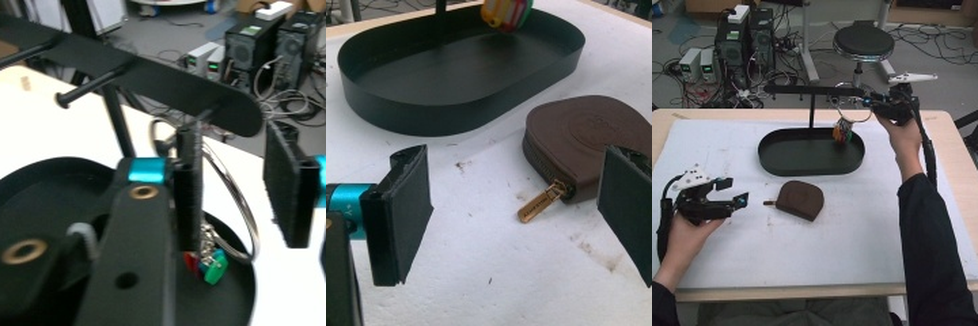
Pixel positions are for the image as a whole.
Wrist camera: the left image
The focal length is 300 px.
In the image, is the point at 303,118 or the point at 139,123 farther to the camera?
the point at 303,118

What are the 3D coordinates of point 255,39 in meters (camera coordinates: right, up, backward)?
(0.426, 0.565, -1.302)

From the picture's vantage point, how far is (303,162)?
3.15 inches

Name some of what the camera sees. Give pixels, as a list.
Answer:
- wire key ring [231,197]

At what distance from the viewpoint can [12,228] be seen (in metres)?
0.337

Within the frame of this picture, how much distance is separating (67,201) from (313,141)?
1.212m

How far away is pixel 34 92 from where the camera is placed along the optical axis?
1.849ft

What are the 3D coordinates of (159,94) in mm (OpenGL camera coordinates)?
(-1, 38, -165)

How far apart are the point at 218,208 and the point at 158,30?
2.280m

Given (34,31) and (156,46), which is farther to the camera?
(156,46)

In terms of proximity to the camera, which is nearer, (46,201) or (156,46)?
(46,201)

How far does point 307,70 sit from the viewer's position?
155.8 cm

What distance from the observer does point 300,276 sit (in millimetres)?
248

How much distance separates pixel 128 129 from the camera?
24.3 centimetres

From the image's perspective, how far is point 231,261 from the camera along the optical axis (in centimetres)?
26.5

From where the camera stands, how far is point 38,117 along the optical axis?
0.487m

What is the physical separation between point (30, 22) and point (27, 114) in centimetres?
30.6

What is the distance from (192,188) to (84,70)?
0.143 m
